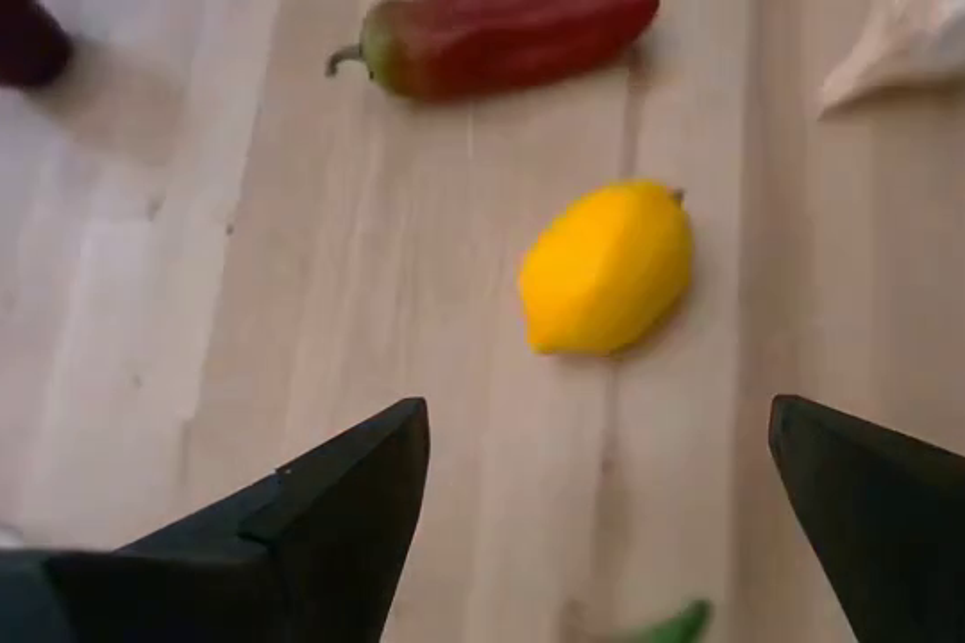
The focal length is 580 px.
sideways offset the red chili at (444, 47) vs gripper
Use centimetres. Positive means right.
-5.1
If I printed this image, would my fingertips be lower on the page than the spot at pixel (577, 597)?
no
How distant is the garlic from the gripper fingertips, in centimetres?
18.0
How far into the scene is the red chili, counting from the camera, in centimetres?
23.6
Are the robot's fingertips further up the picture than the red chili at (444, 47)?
no
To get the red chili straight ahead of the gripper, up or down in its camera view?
up
